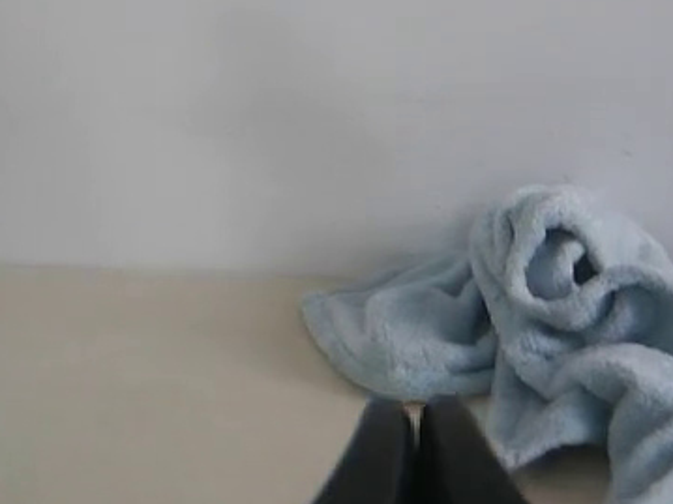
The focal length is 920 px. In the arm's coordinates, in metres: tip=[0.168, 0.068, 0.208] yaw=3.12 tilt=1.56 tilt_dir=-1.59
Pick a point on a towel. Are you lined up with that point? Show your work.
Towel: pixel (602, 345)
Where the gripper would land if lowered vertically: below the picture
Gap right in the picture ≈ 0.080 m
Gap up in the picture ≈ 0.362 m
Picture right, in the arm's axes = (cos(yaw), sin(yaw)) = (cos(3.12), sin(3.12)) = (-1.000, 0.022)
Picture up, in the arm's axes = (-sin(yaw), cos(yaw)) = (-0.022, -1.000)
Move = gap right × picture right + gap up × picture up = 0.080 × (-1.000, 0.022) + 0.362 × (-0.022, -1.000) = (-0.088, -0.360) m
Target = tip + move = (0.168, 0.068) + (-0.088, -0.360) = (0.080, -0.292) m
Distance to move = √((-0.088)² + (-0.360)²) = 0.371 m
Lined up (within 0.02 m)? 0.371 ≥ 0.02, so no
